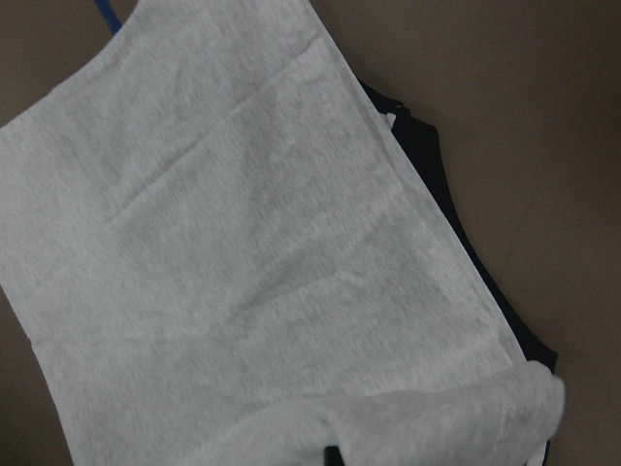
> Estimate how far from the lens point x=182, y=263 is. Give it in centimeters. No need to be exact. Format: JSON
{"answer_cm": 32}
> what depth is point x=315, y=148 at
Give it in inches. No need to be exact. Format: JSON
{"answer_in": 12}
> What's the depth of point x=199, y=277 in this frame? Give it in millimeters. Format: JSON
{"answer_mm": 321}
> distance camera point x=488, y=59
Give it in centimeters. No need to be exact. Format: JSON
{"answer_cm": 28}
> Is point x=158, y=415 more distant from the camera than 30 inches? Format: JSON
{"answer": false}
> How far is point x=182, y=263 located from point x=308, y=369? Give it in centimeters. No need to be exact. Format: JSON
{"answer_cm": 12}
